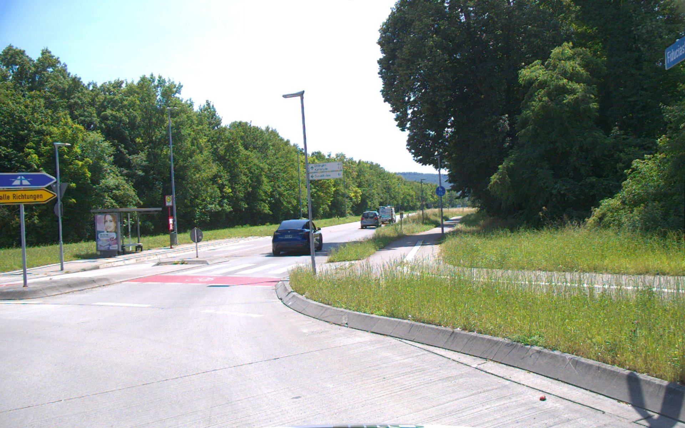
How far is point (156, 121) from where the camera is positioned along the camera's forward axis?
59212mm

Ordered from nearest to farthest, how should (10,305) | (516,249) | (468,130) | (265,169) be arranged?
(10,305) → (516,249) → (468,130) → (265,169)

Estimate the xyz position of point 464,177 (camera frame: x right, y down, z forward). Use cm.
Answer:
(778, -213, 3859)

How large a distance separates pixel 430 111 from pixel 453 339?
2863 cm

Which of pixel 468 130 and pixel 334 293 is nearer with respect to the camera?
pixel 334 293

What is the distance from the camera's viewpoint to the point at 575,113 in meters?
28.6

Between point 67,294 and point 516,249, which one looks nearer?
point 67,294

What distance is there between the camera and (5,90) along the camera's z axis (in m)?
43.4

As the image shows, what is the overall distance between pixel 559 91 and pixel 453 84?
34.9ft

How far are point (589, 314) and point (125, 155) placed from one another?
5301cm

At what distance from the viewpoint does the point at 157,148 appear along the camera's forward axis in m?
55.4

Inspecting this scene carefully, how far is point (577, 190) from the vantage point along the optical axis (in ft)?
85.1

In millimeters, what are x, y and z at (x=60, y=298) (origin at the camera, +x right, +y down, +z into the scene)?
(-6643, 1931, 13306)

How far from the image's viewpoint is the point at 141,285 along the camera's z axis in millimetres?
15508

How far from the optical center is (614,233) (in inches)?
572

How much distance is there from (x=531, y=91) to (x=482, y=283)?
22435 millimetres

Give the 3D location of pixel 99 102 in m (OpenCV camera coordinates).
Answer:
(-22.36, -9.22, 51.79)

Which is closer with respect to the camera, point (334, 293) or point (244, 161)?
point (334, 293)

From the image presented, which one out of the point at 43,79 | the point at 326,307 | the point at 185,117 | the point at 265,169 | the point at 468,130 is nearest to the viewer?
the point at 326,307

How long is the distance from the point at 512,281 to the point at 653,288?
207cm

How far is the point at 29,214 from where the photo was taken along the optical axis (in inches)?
1561

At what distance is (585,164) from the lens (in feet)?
87.9

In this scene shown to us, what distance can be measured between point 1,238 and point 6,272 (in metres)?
18.0
